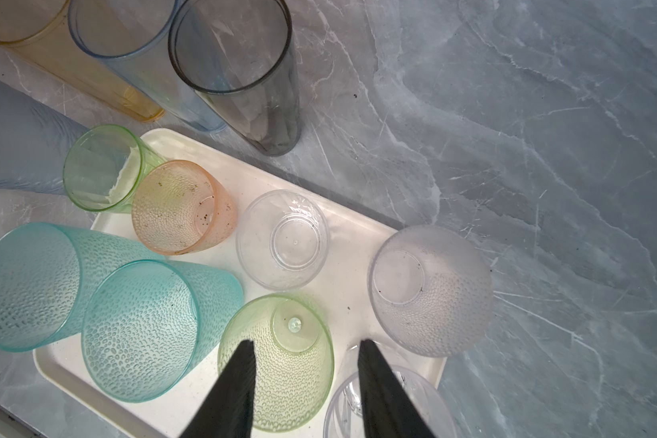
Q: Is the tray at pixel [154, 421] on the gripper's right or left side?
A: Left
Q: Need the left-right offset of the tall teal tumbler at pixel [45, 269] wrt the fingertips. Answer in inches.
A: 7.0 in left
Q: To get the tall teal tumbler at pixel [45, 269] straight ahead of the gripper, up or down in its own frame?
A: Down
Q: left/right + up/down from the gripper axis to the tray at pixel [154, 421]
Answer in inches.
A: 6.0 in left, 8.5 in down
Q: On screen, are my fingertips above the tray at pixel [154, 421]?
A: Yes
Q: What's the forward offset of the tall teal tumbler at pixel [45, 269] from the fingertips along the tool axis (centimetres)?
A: 8.4 cm
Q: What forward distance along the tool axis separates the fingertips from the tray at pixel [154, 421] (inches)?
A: 3.3 in
